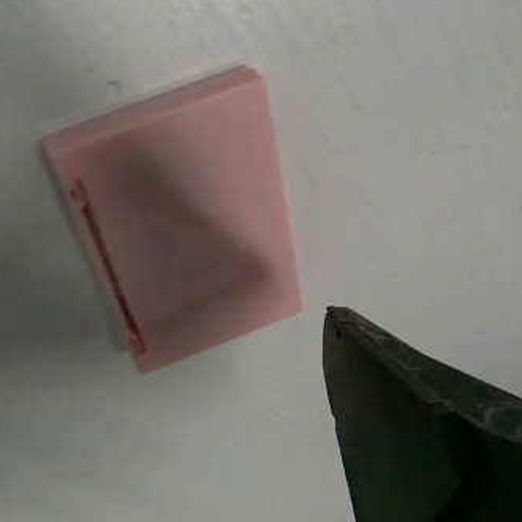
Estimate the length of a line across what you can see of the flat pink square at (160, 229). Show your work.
Actual size ≈ 5.2 cm
Edges: (89, 258), (282, 180)
Apparent size = sqrt((282 - 89)^2 + (258 - 180)^2) = 208 px
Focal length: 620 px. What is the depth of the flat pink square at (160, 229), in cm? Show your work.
Depth = focal length * actual size / apparent size = 620 * 5.2 / 208 = 15.5 cm
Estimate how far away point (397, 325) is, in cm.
21.3
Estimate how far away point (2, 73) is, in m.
0.132
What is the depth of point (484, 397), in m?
0.089
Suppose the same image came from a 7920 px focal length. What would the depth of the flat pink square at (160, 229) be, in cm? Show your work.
Depth = focal length * actual size / apparent size = 7920 * 5.2 / 208 = 198.0 cm
